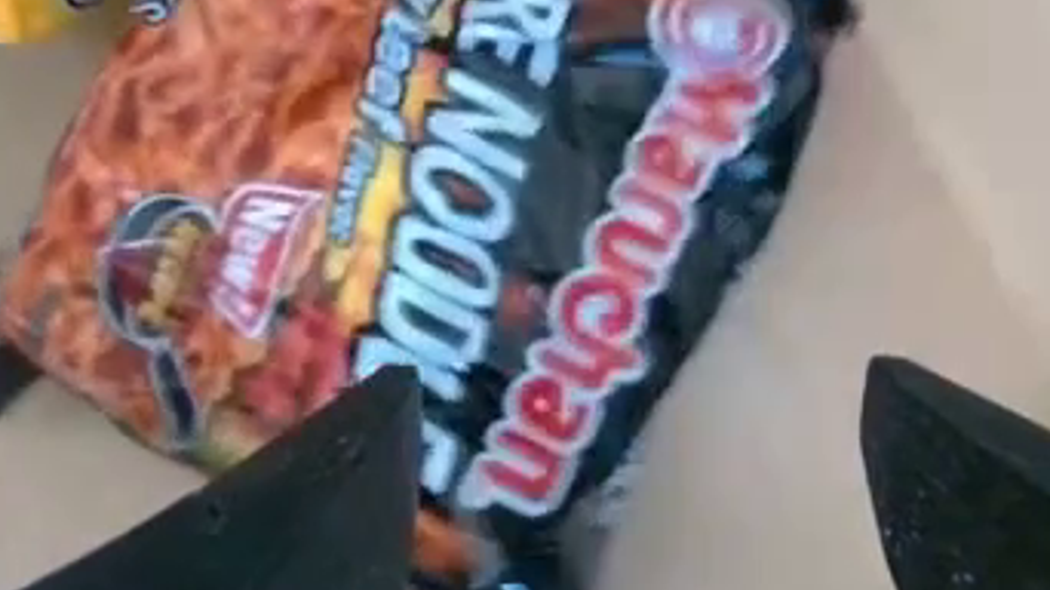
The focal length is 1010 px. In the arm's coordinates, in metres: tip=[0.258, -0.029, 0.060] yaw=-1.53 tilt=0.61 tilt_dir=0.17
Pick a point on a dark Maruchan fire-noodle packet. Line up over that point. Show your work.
Dark Maruchan fire-noodle packet: pixel (455, 225)
Where the gripper would land: (639, 447)
Gap right in the image ~ -0.028 m
Gap up in the image ~ 0.034 m
Image right, in the arm's axes = (cos(yaw), sin(yaw)) = (cos(-1.53), sin(-1.53)) = (0.041, -0.999)
Image up, in the arm's axes = (-sin(yaw), cos(yaw)) = (0.999, 0.041)
Move = gap right * image right + gap up * image up = -0.028 * (0.041, -0.999) + 0.034 * (0.999, 0.041) = (0.033, 0.029) m
Target = tip + move = (0.258, -0.029) + (0.033, 0.029) = (0.291, 0.000) m
Distance to move = sqrt(0.033**2 + 0.029**2) = 0.044 m
Lined up before the move (within 0.02 m)? 0.044 >= 0.02, so no
